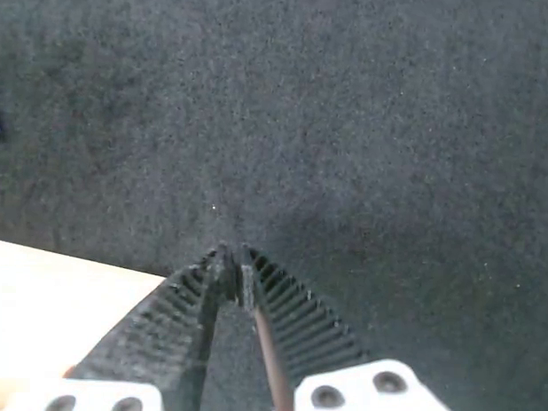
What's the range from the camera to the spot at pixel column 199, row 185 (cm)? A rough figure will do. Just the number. 15
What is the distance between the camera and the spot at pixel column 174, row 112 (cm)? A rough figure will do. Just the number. 15
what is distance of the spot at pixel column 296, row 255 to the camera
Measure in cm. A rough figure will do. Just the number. 15
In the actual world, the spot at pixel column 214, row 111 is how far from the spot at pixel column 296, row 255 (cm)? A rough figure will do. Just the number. 6
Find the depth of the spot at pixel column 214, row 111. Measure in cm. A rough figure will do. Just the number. 15
